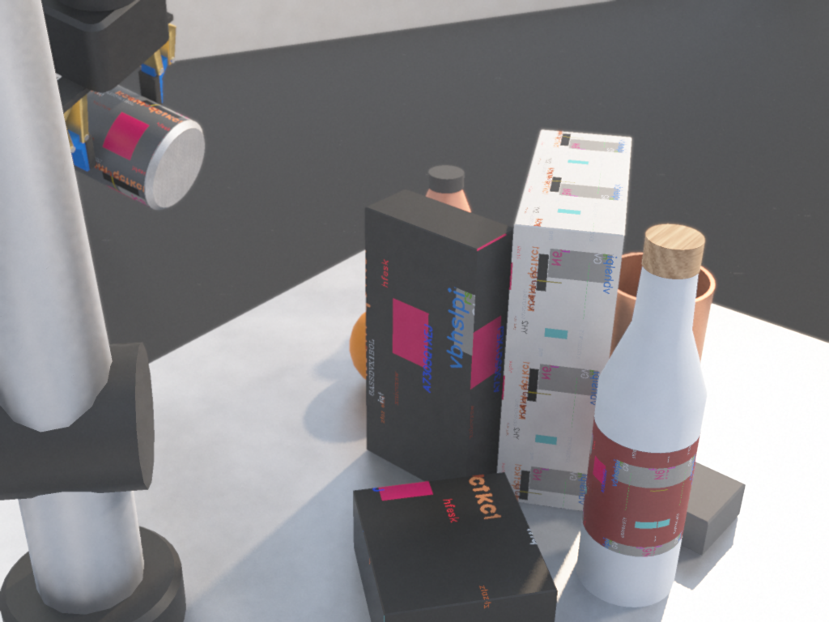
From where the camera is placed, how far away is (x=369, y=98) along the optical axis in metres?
3.361

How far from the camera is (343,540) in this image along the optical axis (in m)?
0.696

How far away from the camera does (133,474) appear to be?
0.540 m

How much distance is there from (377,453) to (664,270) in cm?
29.2

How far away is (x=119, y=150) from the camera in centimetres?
80.1

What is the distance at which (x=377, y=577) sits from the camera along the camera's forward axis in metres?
0.601

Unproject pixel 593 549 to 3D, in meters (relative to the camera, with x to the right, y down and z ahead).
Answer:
(0.106, 0.141, 0.645)

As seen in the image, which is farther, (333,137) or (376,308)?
(333,137)

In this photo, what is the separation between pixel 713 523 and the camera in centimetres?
68.3

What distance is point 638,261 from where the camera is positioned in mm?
879

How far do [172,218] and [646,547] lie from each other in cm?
211.7

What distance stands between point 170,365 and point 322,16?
10.437 ft

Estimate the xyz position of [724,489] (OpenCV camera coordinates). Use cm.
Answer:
(20.1, 11.5, 70.3)

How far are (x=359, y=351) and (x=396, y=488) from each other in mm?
173

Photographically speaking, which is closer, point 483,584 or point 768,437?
point 483,584

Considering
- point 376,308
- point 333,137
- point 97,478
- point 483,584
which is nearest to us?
point 97,478

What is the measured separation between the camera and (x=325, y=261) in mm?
2408
